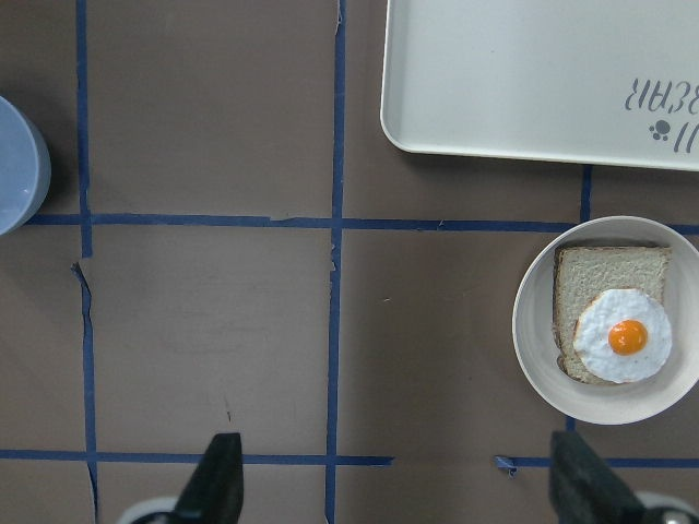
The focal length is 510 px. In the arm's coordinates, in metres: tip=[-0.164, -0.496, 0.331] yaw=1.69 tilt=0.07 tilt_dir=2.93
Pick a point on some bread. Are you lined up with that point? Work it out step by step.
Bread: pixel (585, 272)
Where the gripper would land: (360, 306)
Error right in the picture ≈ 0.210 m
Error up in the picture ≈ 0.030 m
Picture right, in the arm's axes = (cos(yaw), sin(yaw)) = (cos(1.69), sin(1.69)) = (-0.119, 0.993)
Picture up, in the arm's axes = (-sin(yaw), cos(yaw)) = (-0.993, -0.119)
Move = error right × picture right + error up × picture up = 0.210 × (-0.119, 0.993) + 0.030 × (-0.993, -0.119) = (-0.055, 0.205) m
Goal = tip + move = (-0.164, -0.496) + (-0.055, 0.205) = (-0.219, -0.291) m
Distance to move = √((-0.055)² + 0.205²) = 0.212 m
Lined up (within 0.02 m)? 0.212 ≥ 0.02, so no
